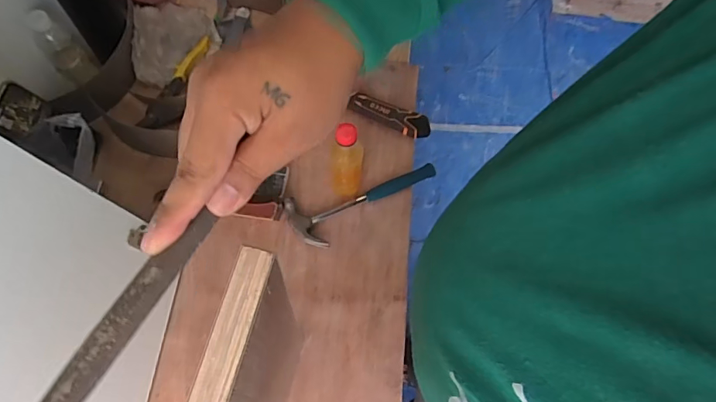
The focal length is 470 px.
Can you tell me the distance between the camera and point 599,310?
0.219 m

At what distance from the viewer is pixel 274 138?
242 millimetres

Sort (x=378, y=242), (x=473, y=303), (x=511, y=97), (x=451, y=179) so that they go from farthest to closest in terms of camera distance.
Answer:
(x=511, y=97)
(x=451, y=179)
(x=378, y=242)
(x=473, y=303)

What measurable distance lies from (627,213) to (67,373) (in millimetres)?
262

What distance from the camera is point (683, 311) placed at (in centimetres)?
18.6

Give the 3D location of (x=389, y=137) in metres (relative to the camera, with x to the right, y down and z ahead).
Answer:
(0.055, -0.111, 0.827)

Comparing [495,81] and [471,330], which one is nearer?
[471,330]

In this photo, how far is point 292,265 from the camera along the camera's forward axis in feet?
2.428

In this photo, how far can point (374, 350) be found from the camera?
0.701 metres

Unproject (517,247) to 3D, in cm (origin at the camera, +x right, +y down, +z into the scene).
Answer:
(9.4, 2.7, 28.0)

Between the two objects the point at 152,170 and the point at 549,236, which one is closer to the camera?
the point at 549,236

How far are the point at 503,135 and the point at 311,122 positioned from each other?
1383mm

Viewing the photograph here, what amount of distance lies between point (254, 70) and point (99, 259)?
47.5 cm

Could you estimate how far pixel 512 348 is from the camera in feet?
0.882

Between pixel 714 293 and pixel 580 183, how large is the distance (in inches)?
3.17

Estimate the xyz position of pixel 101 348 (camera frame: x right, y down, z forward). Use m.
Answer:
(-0.118, 0.068, 0.216)

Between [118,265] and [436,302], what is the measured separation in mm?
459

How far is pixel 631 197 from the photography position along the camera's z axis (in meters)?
0.215

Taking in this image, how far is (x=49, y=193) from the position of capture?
1.710 ft

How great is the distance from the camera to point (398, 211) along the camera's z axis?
2.615 ft

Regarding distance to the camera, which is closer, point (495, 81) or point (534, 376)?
point (534, 376)

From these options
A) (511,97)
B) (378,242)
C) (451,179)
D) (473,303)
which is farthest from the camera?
(511,97)

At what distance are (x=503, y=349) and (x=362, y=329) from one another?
17.94 inches
